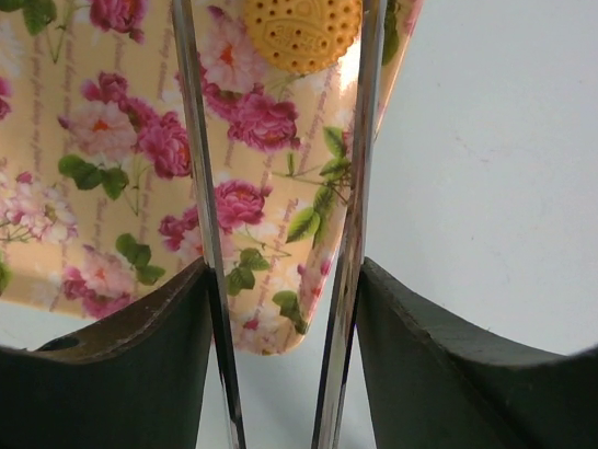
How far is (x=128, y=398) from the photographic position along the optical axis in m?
0.067

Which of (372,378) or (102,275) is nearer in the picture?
(372,378)

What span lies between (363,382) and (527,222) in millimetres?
151

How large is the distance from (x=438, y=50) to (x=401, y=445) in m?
0.168

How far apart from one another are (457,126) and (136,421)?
0.193 metres

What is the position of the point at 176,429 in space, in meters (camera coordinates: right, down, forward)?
(-0.027, 0.046, 0.095)

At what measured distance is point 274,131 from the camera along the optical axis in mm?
209

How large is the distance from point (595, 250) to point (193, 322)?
0.237 meters

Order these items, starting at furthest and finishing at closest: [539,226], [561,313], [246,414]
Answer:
[246,414] → [561,313] → [539,226]

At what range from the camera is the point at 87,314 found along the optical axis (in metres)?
0.251

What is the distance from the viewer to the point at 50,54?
0.627 ft

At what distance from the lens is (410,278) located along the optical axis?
0.255m

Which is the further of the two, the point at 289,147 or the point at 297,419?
the point at 297,419

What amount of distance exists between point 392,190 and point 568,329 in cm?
15.4

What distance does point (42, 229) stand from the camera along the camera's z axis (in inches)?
9.32

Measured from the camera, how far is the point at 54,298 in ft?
0.825

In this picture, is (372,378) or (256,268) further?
(256,268)

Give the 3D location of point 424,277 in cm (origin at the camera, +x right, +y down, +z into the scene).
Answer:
(7.4, 3.1, 25.5)

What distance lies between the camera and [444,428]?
66mm

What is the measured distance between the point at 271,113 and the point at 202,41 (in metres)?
0.044

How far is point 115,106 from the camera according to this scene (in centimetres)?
20.2

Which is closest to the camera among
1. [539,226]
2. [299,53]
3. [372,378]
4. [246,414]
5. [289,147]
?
[372,378]

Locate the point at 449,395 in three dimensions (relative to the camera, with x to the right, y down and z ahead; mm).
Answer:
(21, 24, 61)
